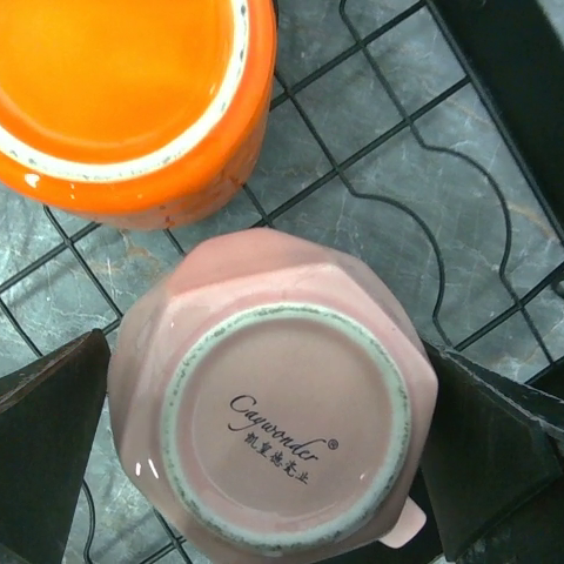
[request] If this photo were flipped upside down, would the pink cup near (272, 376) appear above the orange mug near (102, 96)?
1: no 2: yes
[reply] 2
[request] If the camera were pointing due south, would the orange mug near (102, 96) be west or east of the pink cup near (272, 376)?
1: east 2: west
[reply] 1
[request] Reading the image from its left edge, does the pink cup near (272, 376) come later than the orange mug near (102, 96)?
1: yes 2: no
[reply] 1
